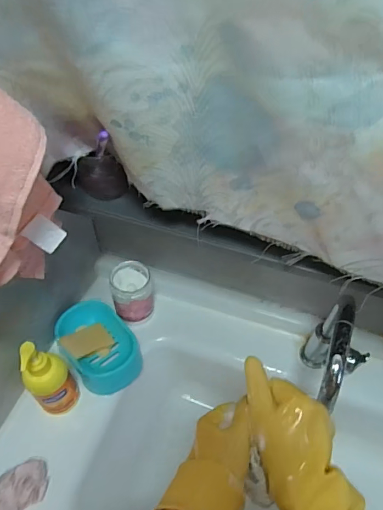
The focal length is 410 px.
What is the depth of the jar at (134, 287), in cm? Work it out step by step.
Endpoints: (131, 260), (131, 322)
Physical size ≈ 11.5 cm
Size in pixels = 322 - 260 = 62 px
Distance = focal length * physical size / size in pixels = 410 * 11.5 / 62 = 76.0 cm
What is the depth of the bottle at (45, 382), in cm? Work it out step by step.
Endpoints: (20, 345), (73, 407)
Physical size ≈ 12.0 cm
Size in pixels = sqrt((73 - 20)^2 + (407 - 345)^2) = 82 px
Distance = focal length * physical size / size in pixels = 410 * 12.0 / 82 = 60.0 cm
